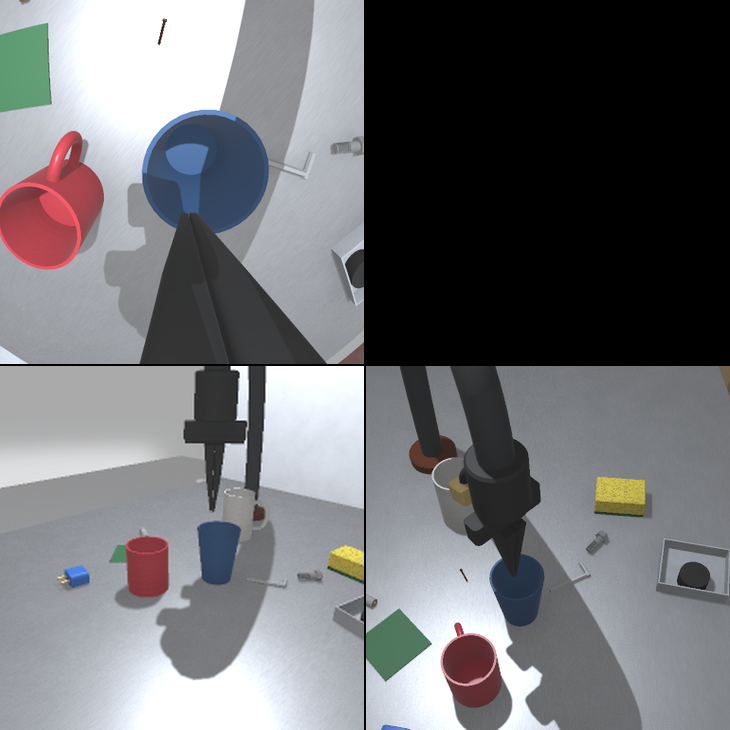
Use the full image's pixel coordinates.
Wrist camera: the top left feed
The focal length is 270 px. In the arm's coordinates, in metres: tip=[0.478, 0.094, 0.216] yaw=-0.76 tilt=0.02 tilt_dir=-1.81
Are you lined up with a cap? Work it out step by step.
Cap: at (362, 267)
Spot straight below the gripper: (176, 163)
Gap right in the picture ≈ 0.239 m
Gap up in the picture ≈ -0.128 m
Picture right, in the arm's axes = (cos(yaw), sin(yaw)) = (cos(-0.76), sin(-0.76)) = (0.725, -0.689)
Picture up, in the arm's axes = (-sin(yaw), cos(yaw)) = (0.689, 0.725)
Move = gap right × picture right + gap up × picture up = 0.239 × (0.725, -0.689) + (-0.128) × (0.689, 0.725) = (0.085, -0.257) m
Goal = tip + move = (0.478, 0.094) + (0.085, -0.257) = (0.563, -0.163) m
Length of the move = √(0.085² + (-0.257)²) = 0.271 m
Lined up (within 0.02 m)? 0.271 ≥ 0.02, so no
